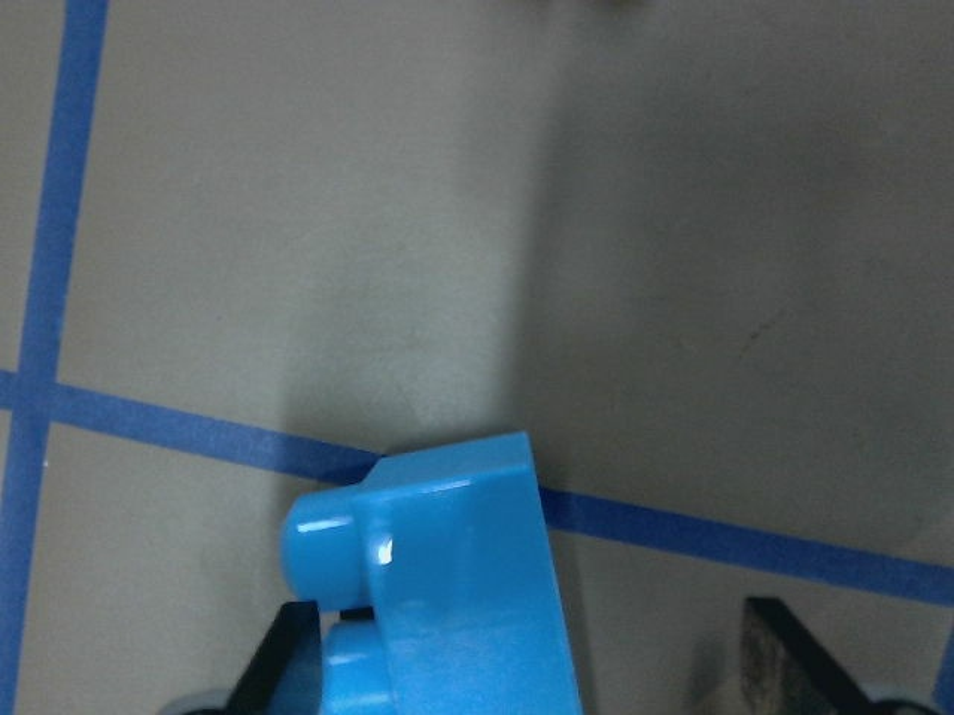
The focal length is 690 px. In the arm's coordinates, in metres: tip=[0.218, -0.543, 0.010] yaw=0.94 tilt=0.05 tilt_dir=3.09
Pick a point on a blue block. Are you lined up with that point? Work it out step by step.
Blue block: pixel (436, 542)
Where the gripper would land: (534, 608)
Offset right in the image ≈ -0.020 m
Offset up in the image ≈ 0.024 m
Image right, in the arm's axes = (cos(yaw), sin(yaw)) = (cos(0.94), sin(0.94)) = (0.590, 0.808)
Image up, in the arm's axes = (-sin(yaw), cos(yaw)) = (-0.808, 0.590)
Move = offset right · image right + offset up · image up = -0.020 · (0.590, 0.808) + 0.024 · (-0.808, 0.590) = (-0.031, -0.002) m
New position = tip + move = (0.218, -0.543) + (-0.031, -0.002) = (0.187, -0.545) m
Length of the move = √((-0.031)² + (-0.002)²) = 0.031 m
Lined up (within 0.02 m)? 0.031 ≥ 0.02, so no
